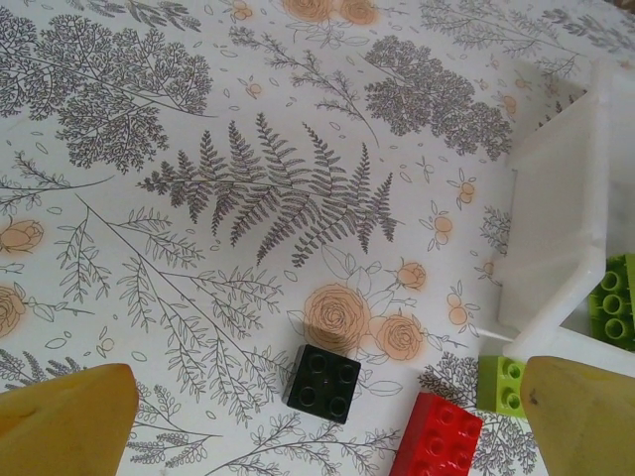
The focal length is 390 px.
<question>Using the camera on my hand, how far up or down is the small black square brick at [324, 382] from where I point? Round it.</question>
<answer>Down: 8 centimetres</answer>
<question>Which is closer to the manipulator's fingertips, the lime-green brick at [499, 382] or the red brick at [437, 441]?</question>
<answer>The red brick</answer>
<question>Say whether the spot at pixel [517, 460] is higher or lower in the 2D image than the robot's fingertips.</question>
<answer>Lower</answer>
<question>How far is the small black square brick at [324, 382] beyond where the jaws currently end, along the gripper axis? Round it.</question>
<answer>7 centimetres</answer>
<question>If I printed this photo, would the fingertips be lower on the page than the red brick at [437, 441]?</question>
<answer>No</answer>
